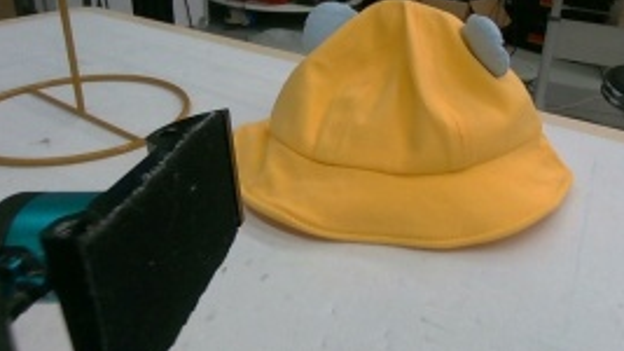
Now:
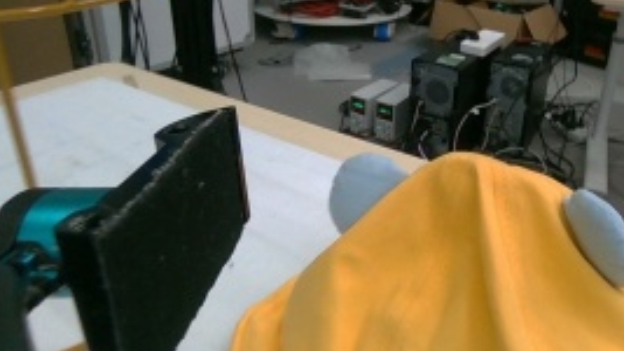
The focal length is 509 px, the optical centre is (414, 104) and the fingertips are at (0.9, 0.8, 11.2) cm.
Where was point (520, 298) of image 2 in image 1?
[432, 80]
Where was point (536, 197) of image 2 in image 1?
[444, 23]
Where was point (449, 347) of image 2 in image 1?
[386, 108]
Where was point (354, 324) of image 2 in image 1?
[322, 103]
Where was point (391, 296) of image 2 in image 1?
[347, 87]
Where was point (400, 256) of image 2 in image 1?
[353, 65]
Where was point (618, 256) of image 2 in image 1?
[495, 56]
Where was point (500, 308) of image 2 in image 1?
[419, 85]
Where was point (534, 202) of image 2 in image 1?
[442, 26]
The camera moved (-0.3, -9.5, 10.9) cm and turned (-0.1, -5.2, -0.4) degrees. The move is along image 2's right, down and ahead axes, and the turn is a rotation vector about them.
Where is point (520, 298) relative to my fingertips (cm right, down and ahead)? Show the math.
Match in image 1: (432, 80)
Lens distortion: small
With the camera's turn undone = (432, 80) rotated by (0.1, 5.2, 0.4) degrees = (479, 79)
Disparity in y = 79 - 298 = -219 px
Pixels from centre = 79 - 104 = -25 px
Depth = (focal length × move down - pixels from centre × move ahead) / disparity = (509 × (-9.5) - (-25) × 10.9) / (-219) = (-4835.5 - (-272.5)) / (-219) = -4563 / (-219) = 20.8 cm
Right of the camera = (x - centre x) × depth / focal length = (520 - 414) × 20.8 / 509 = 4.3 cm
Down from the camera = (y - centre y) × depth / focal length = (298 - 104) × 20.8 / 509 = 7.9 cm
From the fingertips = (right, down, depth) - fingertips = (4.3, 7.9, 20.8) - (0.9, 0.8, 11.2) = (3.4, 7.1, 9.6) cm
Between the fingers? no
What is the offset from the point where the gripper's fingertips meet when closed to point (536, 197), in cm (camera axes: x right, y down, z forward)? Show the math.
Match in image 1: (444, 23)
Lens distortion: small
With the camera's turn undone = (444, 23) rotated by (0.1, 5.2, 0.4) degrees = (491, 22)
Disparity in y = 22 - 197 = -175 px
Pixels from centre = 22 - 104 = -82 px
Depth = (focal length × move down - pixels from centre × move ahead) / disparity = (509 × (-9.5) - (-82) × 10.9) / (-175) = (-4835.5 - (-893.8)) / (-175) = -3941.7 / (-175) = 22.5 cm
Right of the camera = (x - centre x) × depth / focal length = (536 - 414) × 22.5 / 509 = 5.4 cm
Down from the camera = (y - centre y) × depth / focal length = (197 - 104) × 22.5 / 509 = 4.1 cm
From the fingertips = (right, down, depth) - fingertips = (5.4, 4.1, 22.5) - (0.9, 0.8, 11.2) = (4.5, 3.3, 11.3) cm
Between the fingers? no
